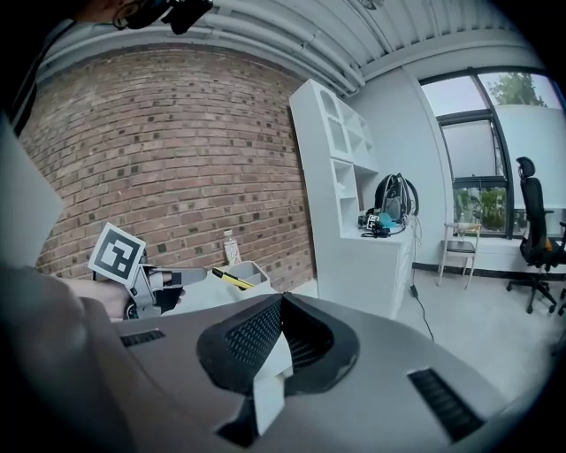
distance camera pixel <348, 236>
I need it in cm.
about 77cm

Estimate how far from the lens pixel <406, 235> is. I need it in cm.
about 61cm

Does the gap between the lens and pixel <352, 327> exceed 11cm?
no

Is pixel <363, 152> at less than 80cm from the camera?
no

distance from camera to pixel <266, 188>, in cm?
about 84cm

